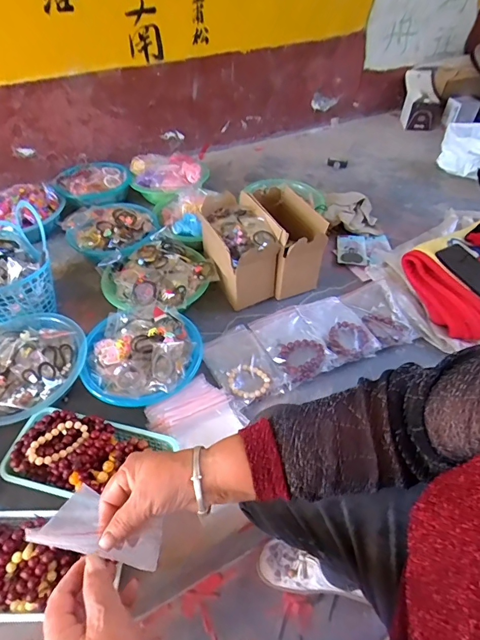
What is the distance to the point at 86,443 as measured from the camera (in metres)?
0.63

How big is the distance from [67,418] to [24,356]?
0.17 metres

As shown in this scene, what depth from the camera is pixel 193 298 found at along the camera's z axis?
35.09 inches

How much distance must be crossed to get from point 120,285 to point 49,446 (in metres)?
0.37

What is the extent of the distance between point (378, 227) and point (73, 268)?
0.85 m

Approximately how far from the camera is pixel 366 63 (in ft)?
5.48

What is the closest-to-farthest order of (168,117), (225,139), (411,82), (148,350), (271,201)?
(148,350), (271,201), (168,117), (225,139), (411,82)

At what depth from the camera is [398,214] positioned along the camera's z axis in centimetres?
121.4

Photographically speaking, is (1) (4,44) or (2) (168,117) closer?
(1) (4,44)

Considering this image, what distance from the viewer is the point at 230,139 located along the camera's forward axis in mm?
1550

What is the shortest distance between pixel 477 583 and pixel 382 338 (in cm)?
64.5

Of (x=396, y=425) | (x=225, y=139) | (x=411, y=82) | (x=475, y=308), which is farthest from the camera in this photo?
(x=411, y=82)

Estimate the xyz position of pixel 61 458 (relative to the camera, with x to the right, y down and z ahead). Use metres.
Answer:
(-0.273, 0.211, 0.608)

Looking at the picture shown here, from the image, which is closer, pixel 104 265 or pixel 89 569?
pixel 89 569

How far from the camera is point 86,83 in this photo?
120.7 cm

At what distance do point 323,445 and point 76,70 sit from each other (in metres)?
1.30

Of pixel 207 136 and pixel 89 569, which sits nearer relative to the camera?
pixel 89 569

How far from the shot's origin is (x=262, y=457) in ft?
1.19

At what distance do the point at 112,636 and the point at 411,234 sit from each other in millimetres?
1150

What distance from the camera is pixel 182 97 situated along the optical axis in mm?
1370

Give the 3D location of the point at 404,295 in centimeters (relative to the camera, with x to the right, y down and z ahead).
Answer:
(37.6, -5.6, 91.3)

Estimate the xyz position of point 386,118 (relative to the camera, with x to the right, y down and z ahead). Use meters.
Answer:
(0.637, -0.875, 1.734)

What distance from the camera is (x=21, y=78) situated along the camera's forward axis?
110.8cm
